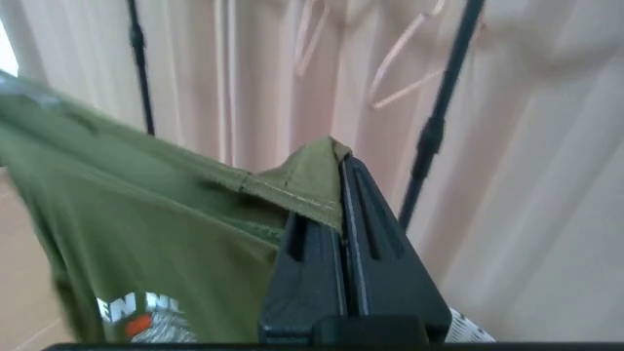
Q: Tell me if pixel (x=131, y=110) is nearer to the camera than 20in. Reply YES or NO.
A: NO
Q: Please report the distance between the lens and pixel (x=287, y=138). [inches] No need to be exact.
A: Around 33in
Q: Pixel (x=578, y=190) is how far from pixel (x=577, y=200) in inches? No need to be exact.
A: Around 1in
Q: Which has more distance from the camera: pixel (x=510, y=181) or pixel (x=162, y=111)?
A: Pixel (x=162, y=111)
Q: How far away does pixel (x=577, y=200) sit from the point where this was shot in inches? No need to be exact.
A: Around 25in
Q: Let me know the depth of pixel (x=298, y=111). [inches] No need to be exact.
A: Around 30in
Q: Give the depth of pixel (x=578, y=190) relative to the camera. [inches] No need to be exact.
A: Around 24in
